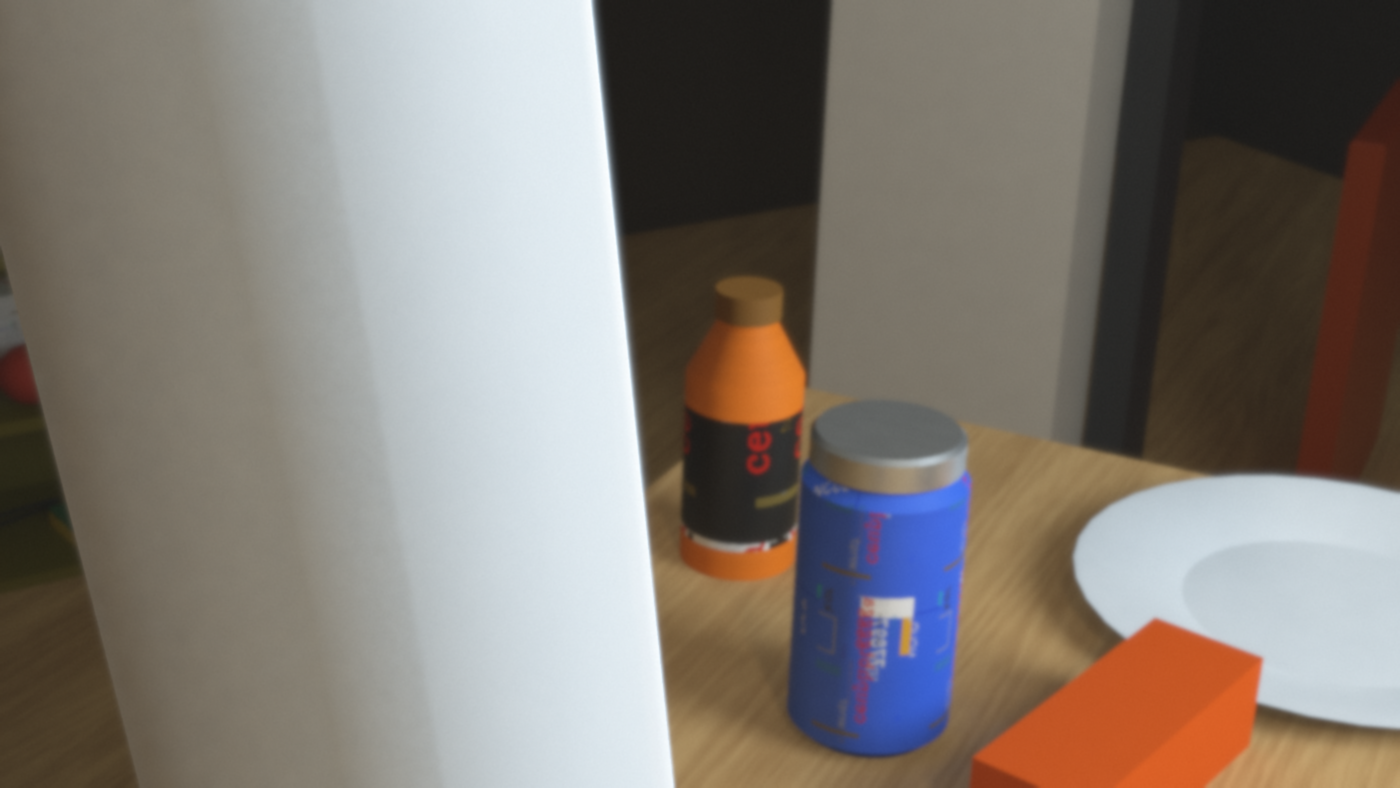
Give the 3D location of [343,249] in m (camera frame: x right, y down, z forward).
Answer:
(-0.040, -0.016, 0.234)

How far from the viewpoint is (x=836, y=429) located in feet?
2.585

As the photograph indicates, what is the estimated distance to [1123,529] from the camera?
0.982 metres

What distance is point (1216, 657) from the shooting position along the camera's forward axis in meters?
0.818

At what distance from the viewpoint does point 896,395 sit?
8.728 ft

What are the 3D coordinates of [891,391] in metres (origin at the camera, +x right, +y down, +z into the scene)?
(0.246, -0.003, 2.661)

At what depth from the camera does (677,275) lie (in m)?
3.879

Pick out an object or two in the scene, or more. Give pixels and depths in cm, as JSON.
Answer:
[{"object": "bottle", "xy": [742, 438], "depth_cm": 92.0}]

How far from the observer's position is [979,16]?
243.8 centimetres

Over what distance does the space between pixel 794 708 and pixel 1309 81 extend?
161.79 inches

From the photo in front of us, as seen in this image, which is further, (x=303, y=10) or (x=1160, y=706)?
(x=1160, y=706)

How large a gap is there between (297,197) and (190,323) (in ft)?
0.067

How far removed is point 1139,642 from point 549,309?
61.3cm

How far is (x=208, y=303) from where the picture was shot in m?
0.235

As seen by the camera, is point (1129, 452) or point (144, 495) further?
point (1129, 452)

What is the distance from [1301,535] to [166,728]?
81.1cm

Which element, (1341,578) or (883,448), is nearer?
(883,448)

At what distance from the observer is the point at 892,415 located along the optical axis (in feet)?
2.631
